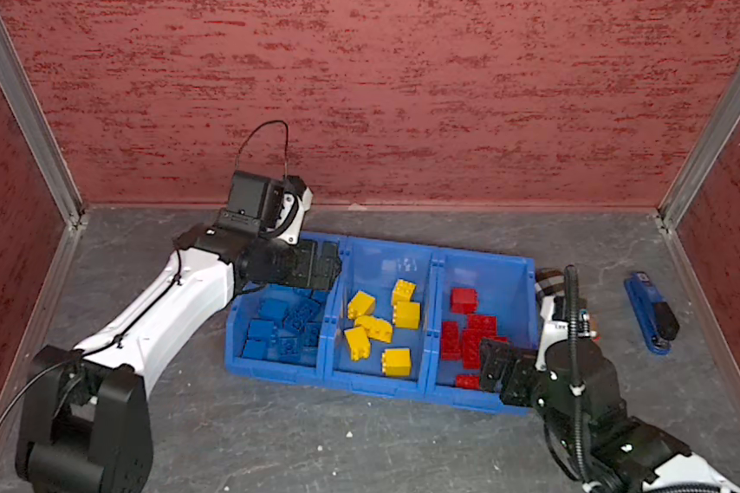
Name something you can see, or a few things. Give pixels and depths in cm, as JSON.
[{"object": "yellow lego brick", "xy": [376, 328], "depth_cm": 104.0}, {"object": "yellow lego brick near bins", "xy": [403, 301], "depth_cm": 106.7}, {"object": "yellow lego brick centre pile", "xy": [405, 314], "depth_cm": 104.9}, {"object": "yellow lego brick", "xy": [396, 361], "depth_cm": 98.9}]
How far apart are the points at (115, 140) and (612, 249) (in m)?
0.95
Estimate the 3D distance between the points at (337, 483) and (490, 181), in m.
0.64
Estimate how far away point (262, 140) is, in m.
1.14
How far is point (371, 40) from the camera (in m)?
0.98
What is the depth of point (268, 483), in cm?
89.8
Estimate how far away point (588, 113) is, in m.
1.09
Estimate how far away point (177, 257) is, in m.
0.64
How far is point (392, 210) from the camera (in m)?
1.26
